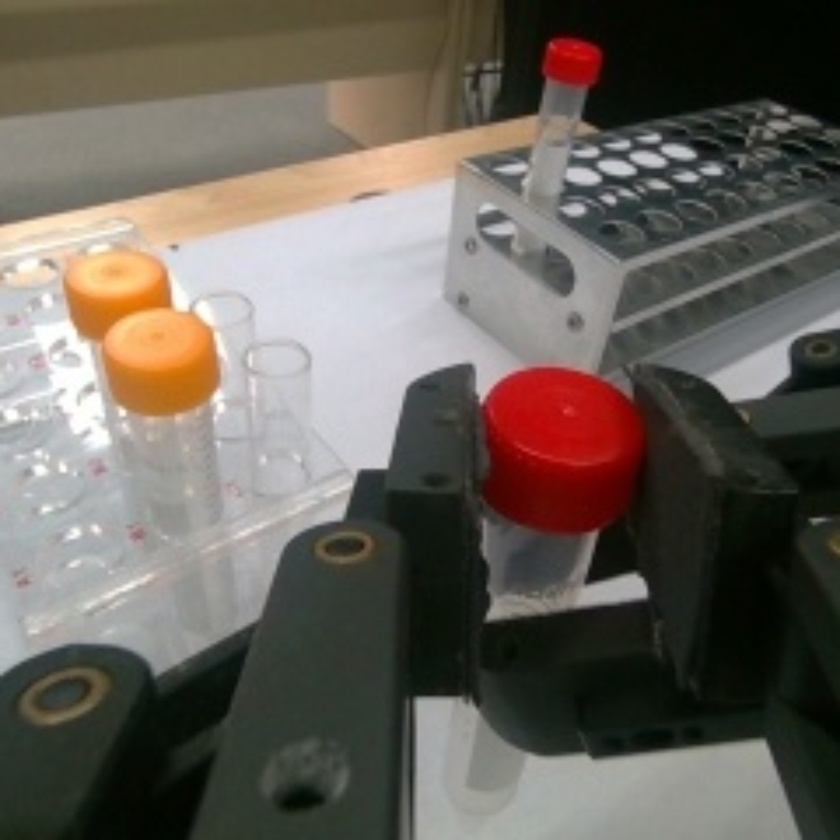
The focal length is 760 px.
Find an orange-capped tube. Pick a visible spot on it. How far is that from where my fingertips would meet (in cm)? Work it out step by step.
Where the fingertips would meet: at (544, 463), depth ≈ 11.2 cm
Orange-capped tube: at (159, 344), depth ≈ 14.2 cm
Forward = object depth − fingertip depth = 14.2 − 11.2 = 3.0 cm
Right of the fingertips ≈ -6.9 cm
Down from the fingertips ≈ -2.1 cm
Straight-line distance = √(forward² + right² + down²) = √(3.0² + (-6.9)² + (-2.1)²) = 7.8 cm
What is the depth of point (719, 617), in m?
0.076
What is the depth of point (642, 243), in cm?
30.2
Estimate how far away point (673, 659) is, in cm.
9.0
